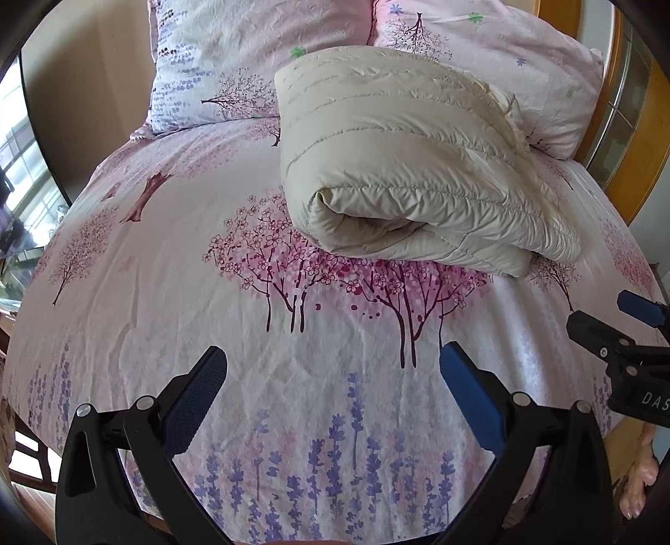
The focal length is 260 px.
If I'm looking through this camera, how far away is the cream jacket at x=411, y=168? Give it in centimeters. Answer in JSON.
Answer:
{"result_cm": 13.1}
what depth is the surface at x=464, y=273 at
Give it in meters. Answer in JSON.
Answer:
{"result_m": 0.203}
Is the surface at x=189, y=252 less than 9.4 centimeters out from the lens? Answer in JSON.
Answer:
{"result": false}
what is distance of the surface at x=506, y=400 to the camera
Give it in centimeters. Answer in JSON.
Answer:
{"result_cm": 6.1}
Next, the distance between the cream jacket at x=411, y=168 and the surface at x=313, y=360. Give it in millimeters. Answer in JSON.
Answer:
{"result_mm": 130}
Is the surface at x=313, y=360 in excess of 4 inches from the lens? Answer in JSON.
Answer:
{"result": true}
